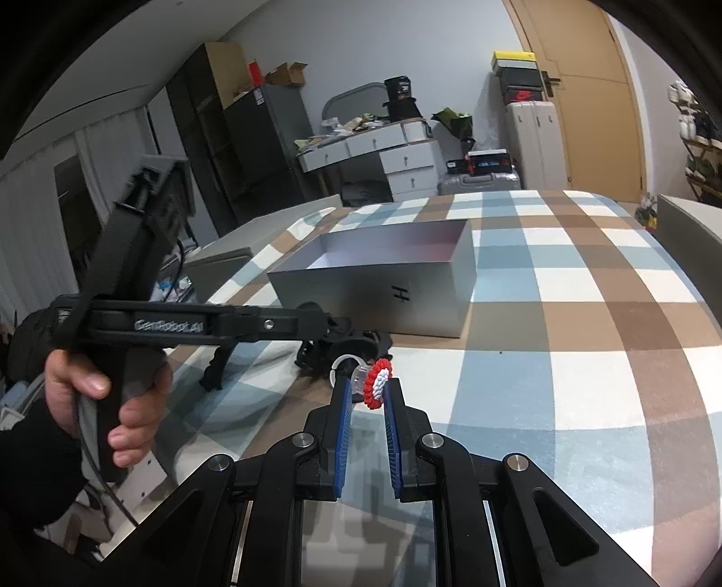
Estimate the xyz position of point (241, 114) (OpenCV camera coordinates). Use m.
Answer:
(-1.004, -1.583, 1.619)

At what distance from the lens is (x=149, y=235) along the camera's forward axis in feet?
0.364

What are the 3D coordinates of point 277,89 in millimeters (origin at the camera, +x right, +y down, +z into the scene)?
(-712, -1769, 1573)

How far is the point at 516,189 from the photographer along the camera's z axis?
3.943ft

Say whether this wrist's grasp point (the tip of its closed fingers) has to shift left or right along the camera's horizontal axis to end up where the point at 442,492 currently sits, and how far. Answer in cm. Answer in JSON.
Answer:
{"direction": "right", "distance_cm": 1.8}

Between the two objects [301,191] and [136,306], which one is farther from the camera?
[301,191]

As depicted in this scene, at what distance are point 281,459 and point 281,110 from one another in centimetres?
235.6

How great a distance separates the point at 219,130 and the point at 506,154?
2.365m

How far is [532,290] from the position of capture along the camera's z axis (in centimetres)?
22.5

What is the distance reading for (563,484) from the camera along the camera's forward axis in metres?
0.092

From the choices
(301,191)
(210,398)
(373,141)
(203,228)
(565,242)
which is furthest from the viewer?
(203,228)

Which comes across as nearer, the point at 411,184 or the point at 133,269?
the point at 133,269

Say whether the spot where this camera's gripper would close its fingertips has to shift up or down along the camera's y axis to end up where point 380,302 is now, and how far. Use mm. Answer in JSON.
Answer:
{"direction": "up", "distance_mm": 45}

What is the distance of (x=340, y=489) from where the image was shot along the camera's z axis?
68mm

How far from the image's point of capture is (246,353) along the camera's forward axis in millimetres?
274

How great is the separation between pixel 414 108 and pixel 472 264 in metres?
1.723

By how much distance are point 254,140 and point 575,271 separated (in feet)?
7.545

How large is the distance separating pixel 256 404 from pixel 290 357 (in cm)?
5.6

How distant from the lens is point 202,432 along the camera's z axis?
18.9cm

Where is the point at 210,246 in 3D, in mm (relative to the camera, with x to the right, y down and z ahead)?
(-508, -216, 774)

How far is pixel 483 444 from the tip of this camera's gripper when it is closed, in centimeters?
7.0

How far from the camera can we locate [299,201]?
1.978 meters

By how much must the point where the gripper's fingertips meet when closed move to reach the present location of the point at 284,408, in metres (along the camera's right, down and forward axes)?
(-0.064, 0.034, 0.065)

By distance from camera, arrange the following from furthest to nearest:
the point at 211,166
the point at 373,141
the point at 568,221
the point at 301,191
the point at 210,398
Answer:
the point at 211,166 > the point at 301,191 > the point at 373,141 > the point at 568,221 > the point at 210,398

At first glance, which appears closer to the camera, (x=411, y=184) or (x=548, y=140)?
(x=548, y=140)

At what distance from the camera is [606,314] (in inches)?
6.56

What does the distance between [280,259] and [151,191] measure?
43.5 centimetres
